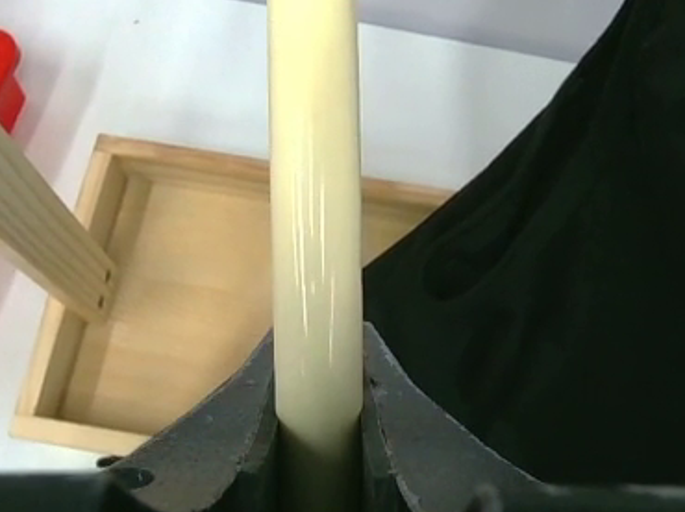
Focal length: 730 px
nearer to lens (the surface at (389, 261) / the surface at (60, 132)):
the surface at (389, 261)
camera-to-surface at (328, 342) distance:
0.095 m
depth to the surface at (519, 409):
0.437 m
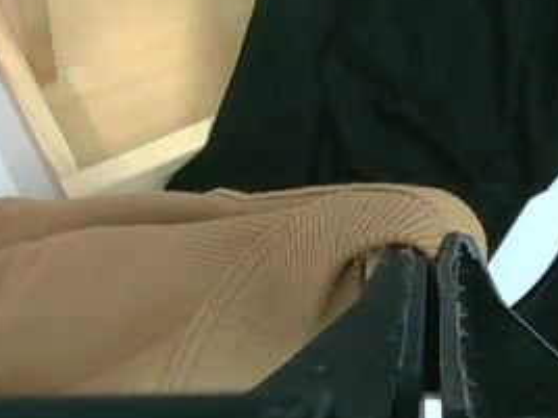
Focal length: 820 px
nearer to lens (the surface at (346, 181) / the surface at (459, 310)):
the surface at (459, 310)
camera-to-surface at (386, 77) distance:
0.538 m
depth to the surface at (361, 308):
0.107 m
